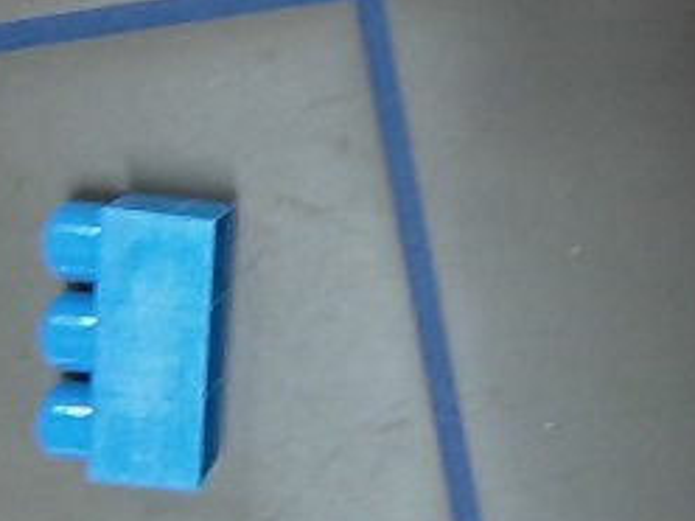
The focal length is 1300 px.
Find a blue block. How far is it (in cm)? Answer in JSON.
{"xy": [141, 337], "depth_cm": 42.8}
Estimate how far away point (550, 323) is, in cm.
46.2
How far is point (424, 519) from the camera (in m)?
0.471
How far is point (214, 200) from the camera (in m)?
0.455
